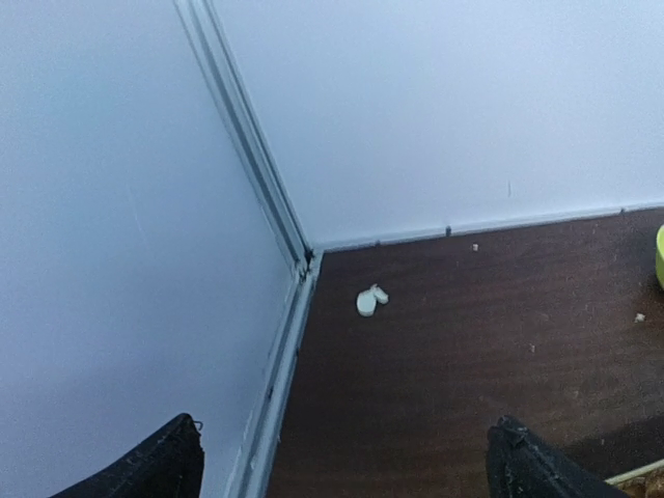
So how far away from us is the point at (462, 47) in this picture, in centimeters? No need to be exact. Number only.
32
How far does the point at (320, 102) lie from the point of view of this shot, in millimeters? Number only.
382
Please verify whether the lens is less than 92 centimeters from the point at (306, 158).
Yes
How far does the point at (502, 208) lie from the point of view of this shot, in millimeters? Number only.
439
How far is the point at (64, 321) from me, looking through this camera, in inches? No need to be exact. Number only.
7
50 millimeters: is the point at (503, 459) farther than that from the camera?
Yes
